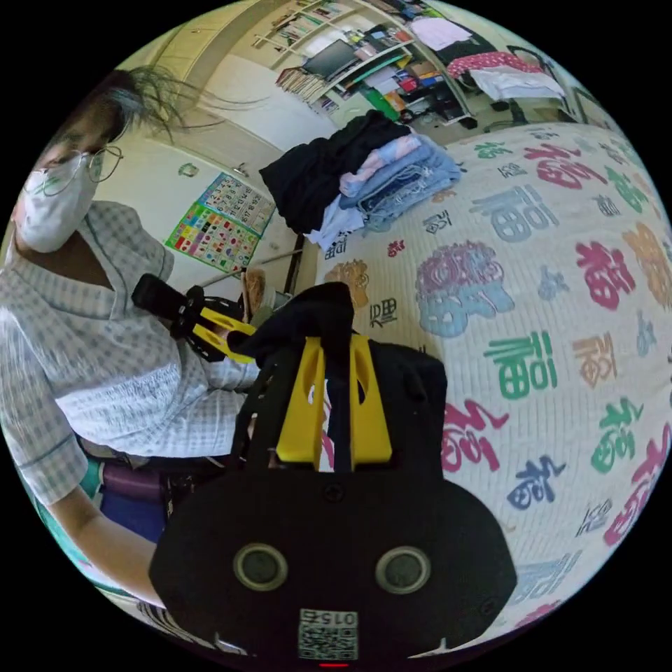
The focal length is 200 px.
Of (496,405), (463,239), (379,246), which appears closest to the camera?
(496,405)

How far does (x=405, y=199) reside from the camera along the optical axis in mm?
392

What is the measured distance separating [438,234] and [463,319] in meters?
0.197

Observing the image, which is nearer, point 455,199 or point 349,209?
point 455,199

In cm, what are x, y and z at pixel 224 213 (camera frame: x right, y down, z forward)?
(-95.7, -109.6, 132.5)

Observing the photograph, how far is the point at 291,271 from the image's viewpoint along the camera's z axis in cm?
180.7

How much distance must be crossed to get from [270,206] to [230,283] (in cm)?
96.6

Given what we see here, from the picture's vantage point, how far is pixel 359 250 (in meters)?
0.510

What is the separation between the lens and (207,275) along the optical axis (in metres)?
1.246

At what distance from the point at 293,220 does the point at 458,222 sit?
402 mm

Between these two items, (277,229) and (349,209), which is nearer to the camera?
(349,209)

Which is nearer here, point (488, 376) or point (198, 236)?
point (488, 376)

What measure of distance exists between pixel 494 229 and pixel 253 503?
0.452 m

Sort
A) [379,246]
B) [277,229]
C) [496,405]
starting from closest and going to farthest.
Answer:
1. [496,405]
2. [379,246]
3. [277,229]

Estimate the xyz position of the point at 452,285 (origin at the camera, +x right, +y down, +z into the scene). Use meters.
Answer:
(0.204, -0.096, 0.301)

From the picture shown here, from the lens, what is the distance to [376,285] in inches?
17.04

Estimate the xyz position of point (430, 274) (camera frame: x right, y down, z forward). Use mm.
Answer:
(181, -128, 340)

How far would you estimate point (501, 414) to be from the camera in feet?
0.643

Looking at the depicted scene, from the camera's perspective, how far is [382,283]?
421 mm

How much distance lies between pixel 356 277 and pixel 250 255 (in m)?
1.393

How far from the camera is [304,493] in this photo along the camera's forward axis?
0.145 feet

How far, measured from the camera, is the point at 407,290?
36.8 cm
